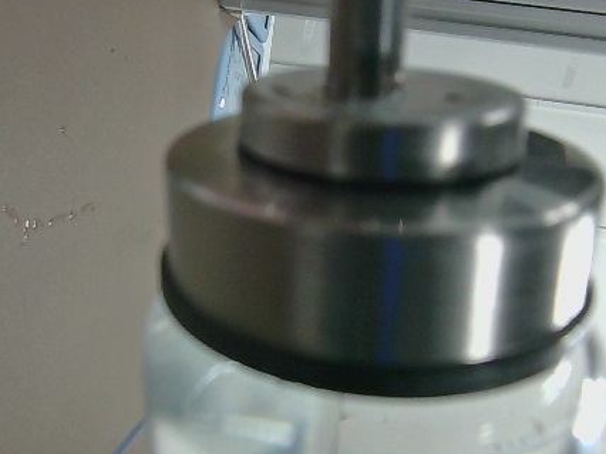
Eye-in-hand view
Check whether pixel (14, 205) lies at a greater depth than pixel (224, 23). nope
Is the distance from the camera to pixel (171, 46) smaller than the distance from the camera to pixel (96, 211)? nope
